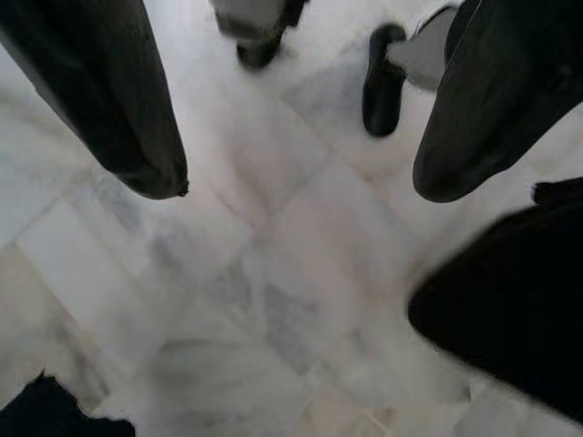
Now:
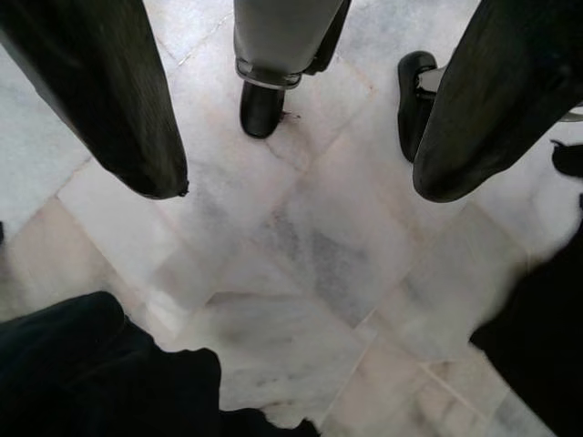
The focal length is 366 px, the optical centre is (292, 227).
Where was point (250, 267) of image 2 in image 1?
[203, 316]
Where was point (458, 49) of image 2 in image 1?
on the gripper
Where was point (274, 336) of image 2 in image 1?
[224, 380]
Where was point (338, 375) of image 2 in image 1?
[284, 417]
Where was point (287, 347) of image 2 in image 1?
[236, 390]
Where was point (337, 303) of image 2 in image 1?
[286, 352]
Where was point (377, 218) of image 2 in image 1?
[329, 274]
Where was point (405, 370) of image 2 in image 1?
[350, 414]
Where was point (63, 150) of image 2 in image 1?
[21, 199]
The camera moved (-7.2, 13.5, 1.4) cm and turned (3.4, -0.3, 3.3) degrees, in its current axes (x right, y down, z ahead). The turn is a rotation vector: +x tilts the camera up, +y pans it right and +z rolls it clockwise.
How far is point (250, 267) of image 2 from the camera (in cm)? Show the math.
Same point in image 1: (203, 316)
Lens distortion: small
Corrected for the turn = (203, 316) rotated by (-3.4, 0.3, -3.3) degrees = (210, 344)
Parallax in y = 344 - 267 = 77 px
Pixels from centre = 344 - 227 = 117 px
Depth = (focal length × move down - pixels from centre × move ahead) / parallax = (366 × 13.5 - 117 × 1.4) / 77 = (4941 - 163.8) / 77 = 4777.2 / 77 = 62.0 cm
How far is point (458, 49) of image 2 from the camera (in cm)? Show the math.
Same point in image 1: it moves with the camera, so can't triangulate
Depth ≈ 8.0 cm
